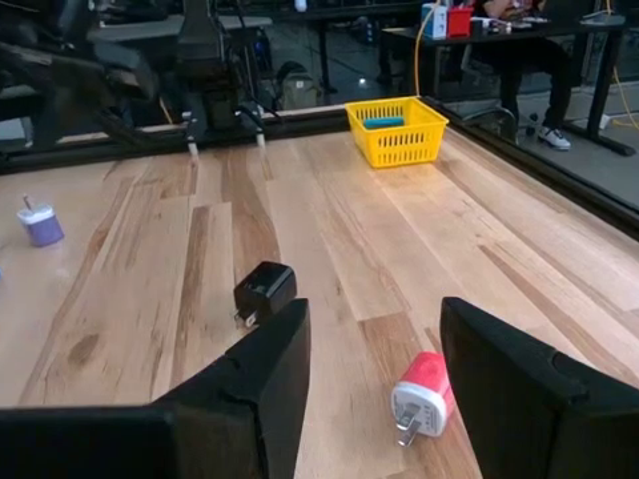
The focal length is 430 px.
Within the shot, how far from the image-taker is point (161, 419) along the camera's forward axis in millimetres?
36

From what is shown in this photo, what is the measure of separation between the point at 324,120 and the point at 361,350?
1.870ft

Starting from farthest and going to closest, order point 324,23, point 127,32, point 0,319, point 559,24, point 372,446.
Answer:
point 324,23 > point 559,24 > point 127,32 > point 0,319 > point 372,446

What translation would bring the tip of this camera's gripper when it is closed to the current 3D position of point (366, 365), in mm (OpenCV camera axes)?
(16, 65, 176)

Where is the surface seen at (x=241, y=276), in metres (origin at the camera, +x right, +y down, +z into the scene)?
(-0.070, 0.033, 0.394)

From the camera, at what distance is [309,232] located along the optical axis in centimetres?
45.4

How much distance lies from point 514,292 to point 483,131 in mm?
409

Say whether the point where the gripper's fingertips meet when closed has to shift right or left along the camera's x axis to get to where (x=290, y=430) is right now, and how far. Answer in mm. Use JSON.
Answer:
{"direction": "left", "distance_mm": 21}

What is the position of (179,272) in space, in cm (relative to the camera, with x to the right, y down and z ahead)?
(-13.1, 3.1, 40.9)

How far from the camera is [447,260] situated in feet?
1.259

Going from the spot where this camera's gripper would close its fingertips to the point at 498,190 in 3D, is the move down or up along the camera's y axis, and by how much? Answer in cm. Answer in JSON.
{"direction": "up", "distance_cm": 7.7}

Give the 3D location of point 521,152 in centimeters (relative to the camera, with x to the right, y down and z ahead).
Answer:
(28.0, -12.1, 58.2)

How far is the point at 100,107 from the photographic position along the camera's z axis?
1.257 feet

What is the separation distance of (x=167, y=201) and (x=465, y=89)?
3363mm

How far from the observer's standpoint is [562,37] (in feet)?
10.638

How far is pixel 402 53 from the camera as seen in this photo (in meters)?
3.248

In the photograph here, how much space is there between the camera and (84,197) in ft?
1.960

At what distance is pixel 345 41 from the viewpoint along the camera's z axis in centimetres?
391.5

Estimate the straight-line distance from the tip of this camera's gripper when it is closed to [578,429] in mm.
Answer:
58

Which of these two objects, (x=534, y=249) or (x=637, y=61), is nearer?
(x=534, y=249)

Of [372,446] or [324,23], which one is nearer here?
[372,446]

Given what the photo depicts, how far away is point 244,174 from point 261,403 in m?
0.586

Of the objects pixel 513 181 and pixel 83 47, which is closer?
pixel 83 47

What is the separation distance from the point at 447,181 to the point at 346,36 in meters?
3.791

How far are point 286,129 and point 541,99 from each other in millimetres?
3636

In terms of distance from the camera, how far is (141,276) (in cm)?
40.8

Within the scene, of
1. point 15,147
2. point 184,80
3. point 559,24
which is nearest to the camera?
point 184,80
